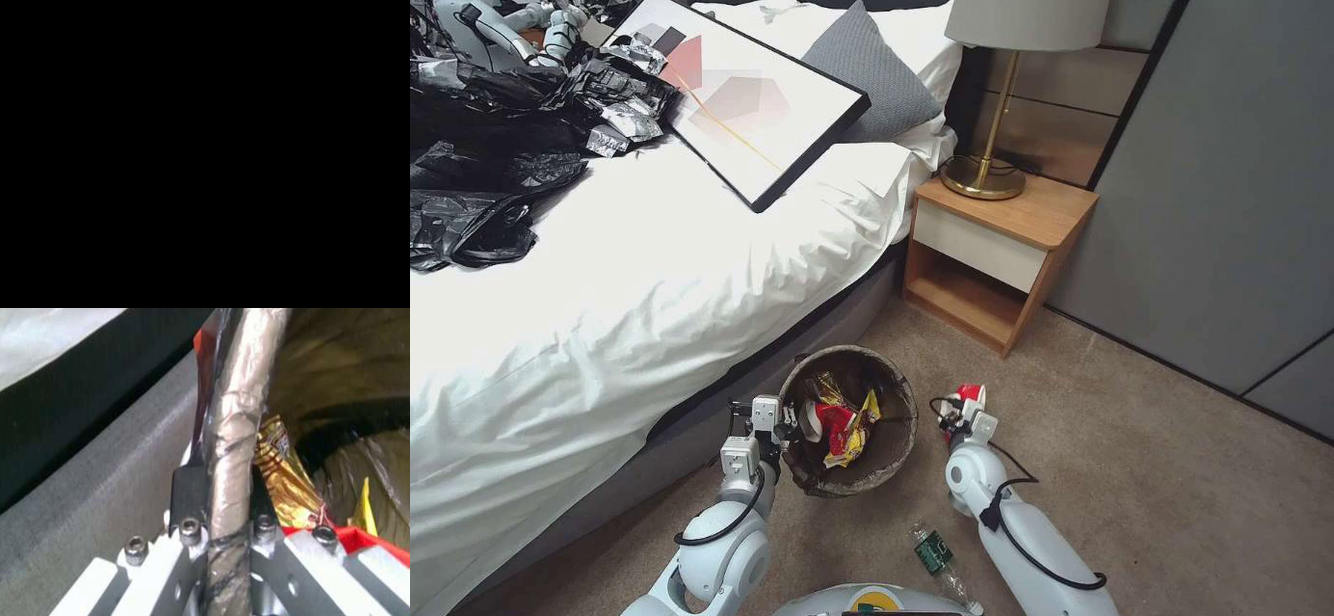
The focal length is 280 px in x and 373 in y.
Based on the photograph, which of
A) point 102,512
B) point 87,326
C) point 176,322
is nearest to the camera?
point 87,326

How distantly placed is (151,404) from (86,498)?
0.12 m

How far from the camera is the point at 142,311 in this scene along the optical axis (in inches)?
12.12

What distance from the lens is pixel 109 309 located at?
191 mm

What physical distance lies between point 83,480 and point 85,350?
102 mm

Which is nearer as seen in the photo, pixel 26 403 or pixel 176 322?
pixel 26 403

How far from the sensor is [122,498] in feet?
1.06

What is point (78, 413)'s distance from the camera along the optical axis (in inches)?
11.06

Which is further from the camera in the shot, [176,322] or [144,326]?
[176,322]

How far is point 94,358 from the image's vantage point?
27.4 cm

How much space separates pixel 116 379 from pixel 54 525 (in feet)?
0.44

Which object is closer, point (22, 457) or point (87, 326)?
point (87, 326)

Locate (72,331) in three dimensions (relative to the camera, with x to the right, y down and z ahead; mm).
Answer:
(-91, -67, 180)

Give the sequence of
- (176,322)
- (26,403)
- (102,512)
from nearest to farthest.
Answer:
1. (26,403)
2. (102,512)
3. (176,322)

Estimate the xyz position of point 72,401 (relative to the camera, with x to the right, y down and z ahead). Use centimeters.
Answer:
(-13.5, -4.6, 26.9)

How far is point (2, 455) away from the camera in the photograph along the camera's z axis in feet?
0.75

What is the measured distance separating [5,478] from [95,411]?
10.1 centimetres

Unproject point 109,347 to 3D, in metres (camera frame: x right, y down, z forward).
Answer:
(-0.103, -0.092, 0.286)

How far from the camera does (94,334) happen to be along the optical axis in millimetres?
262

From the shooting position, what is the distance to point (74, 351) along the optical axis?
9.86 inches

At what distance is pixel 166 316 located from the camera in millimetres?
345

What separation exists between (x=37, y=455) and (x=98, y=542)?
0.338ft

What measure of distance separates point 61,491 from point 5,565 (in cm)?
6.9
